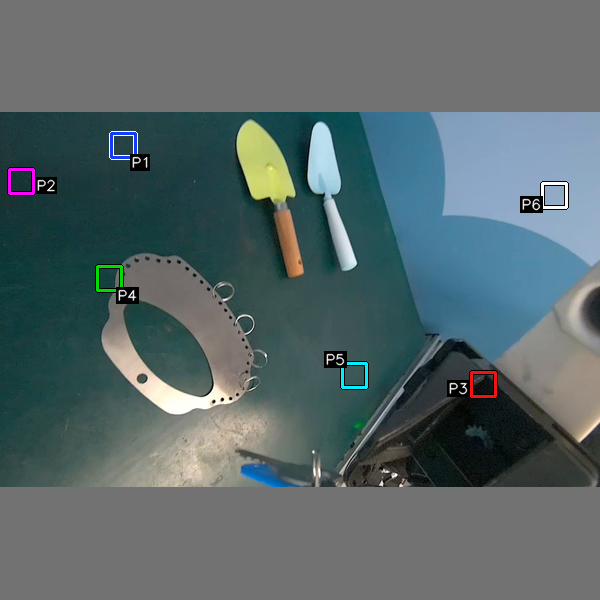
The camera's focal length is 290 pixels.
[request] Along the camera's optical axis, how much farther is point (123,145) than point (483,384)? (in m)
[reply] 0.151 m, approximately.
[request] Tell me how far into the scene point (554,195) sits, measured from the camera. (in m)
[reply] Maybe 0.446 m.
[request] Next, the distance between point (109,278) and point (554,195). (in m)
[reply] Around 0.610 m, point to point.
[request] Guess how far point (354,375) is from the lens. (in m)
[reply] The camera is 0.470 m from point (354,375).
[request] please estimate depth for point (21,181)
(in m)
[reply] Approximately 0.250 m.
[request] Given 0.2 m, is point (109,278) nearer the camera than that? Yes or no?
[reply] No
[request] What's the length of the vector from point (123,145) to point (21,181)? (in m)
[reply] ~0.087 m
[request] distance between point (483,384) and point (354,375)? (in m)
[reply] Around 0.330 m, point to point.
